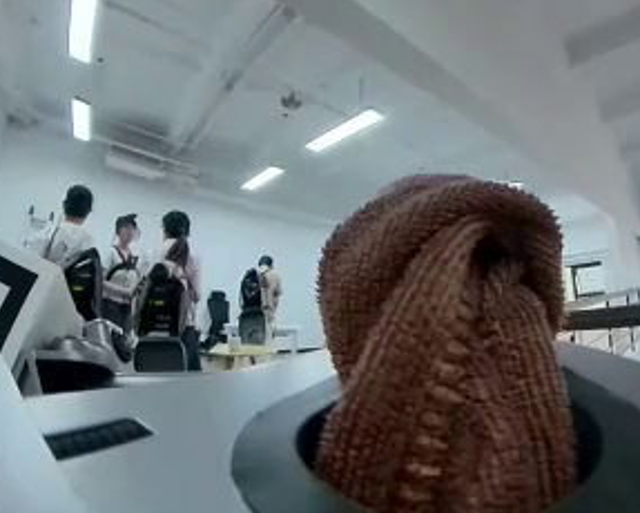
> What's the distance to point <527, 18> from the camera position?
It's roughly 2.111 m from the lens.
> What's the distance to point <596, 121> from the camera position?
It's roughly 3.175 m from the lens.
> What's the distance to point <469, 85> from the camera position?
It's roughly 1.560 m from the lens.
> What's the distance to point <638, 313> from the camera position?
It's roughly 0.911 m from the lens.
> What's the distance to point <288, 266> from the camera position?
It's roughly 7.869 m from the lens.
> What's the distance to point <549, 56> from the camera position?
It's roughly 2.343 m from the lens.
